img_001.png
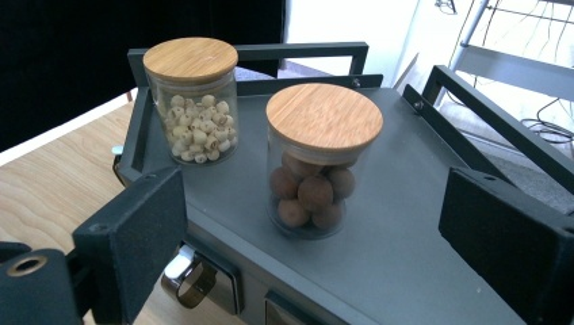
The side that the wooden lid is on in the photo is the left.
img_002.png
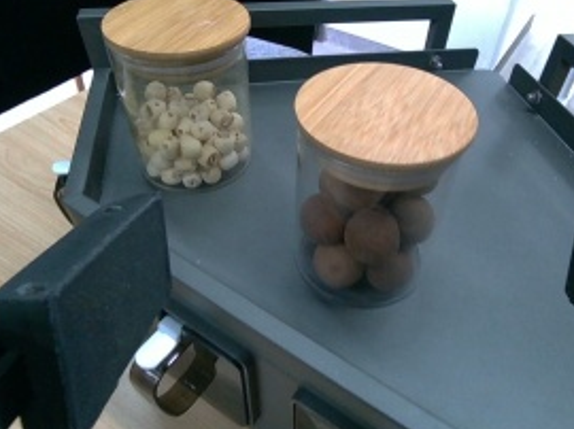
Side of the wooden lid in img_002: left.
